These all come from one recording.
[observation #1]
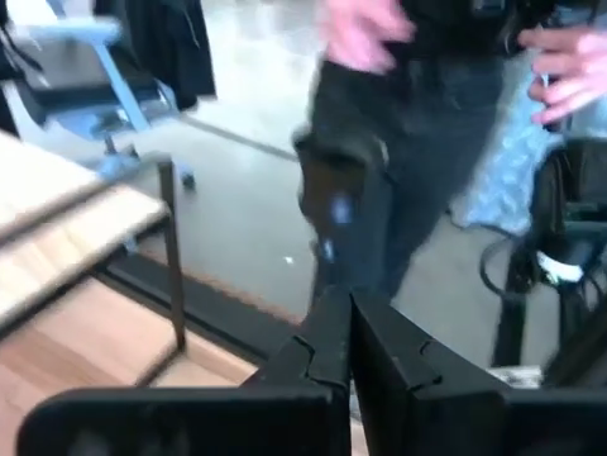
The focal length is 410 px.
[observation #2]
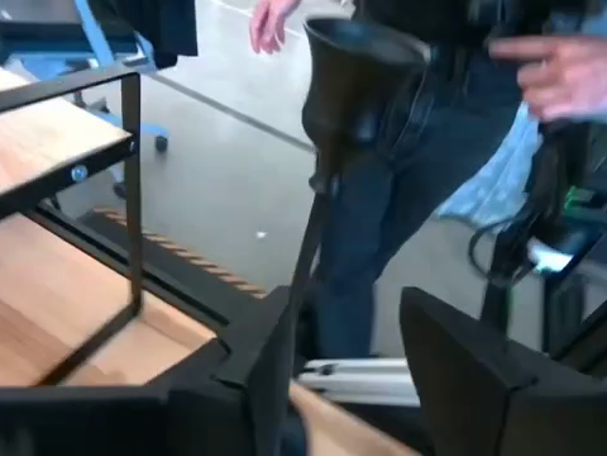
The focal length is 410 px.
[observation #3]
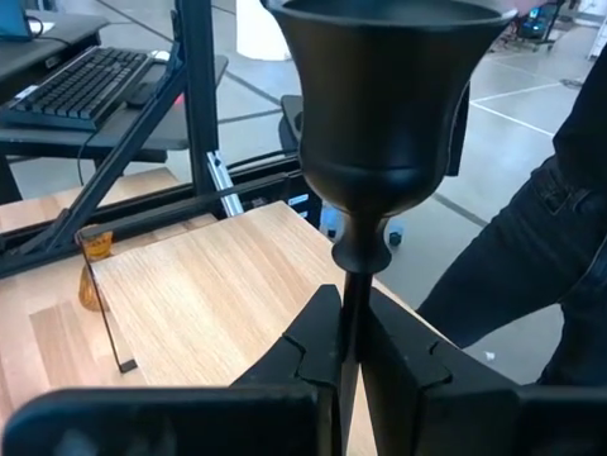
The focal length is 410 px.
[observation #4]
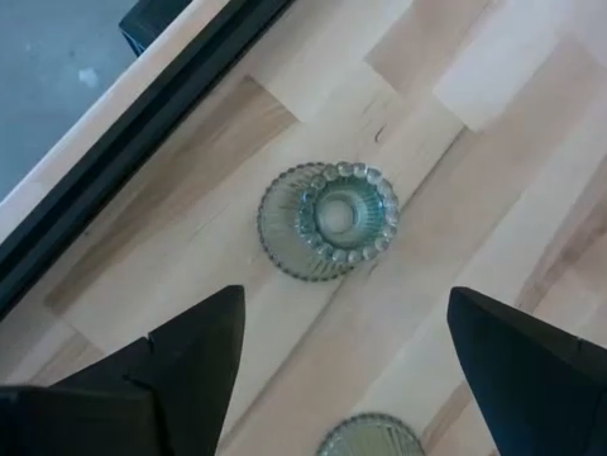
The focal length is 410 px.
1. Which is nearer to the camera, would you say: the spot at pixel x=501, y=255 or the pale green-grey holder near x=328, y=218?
the pale green-grey holder near x=328, y=218
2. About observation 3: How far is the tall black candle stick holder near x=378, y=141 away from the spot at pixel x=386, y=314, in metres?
0.04m
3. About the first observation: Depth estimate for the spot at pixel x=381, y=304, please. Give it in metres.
0.09m
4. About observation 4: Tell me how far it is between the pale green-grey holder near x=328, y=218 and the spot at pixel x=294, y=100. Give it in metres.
0.11m
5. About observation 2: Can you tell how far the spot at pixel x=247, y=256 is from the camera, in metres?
1.42m
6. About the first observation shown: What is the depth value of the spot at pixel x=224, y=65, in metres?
2.75m
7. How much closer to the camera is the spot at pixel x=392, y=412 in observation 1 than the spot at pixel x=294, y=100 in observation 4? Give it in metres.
0.17m
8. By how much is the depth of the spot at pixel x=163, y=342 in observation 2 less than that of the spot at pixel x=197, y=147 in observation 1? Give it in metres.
1.86m
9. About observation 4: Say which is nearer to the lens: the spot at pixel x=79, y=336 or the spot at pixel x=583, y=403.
the spot at pixel x=583, y=403
